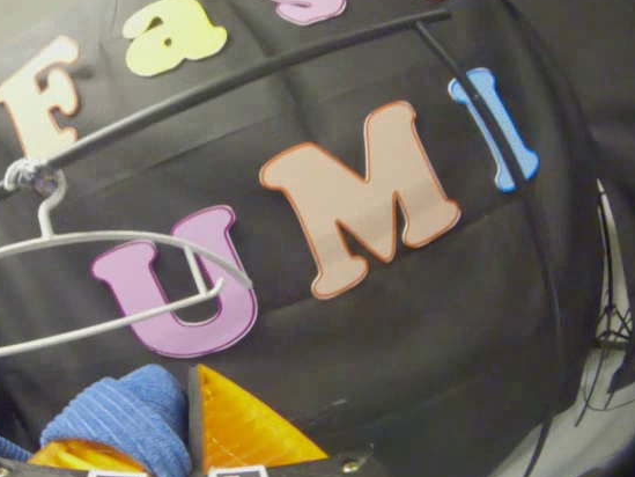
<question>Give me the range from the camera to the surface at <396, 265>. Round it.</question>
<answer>71cm.</answer>
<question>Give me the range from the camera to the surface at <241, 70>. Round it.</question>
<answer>32cm.</answer>
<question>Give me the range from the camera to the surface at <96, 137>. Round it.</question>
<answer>27cm.</answer>
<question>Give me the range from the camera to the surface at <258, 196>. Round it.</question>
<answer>66cm.</answer>
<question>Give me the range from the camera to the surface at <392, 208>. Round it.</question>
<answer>71cm.</answer>
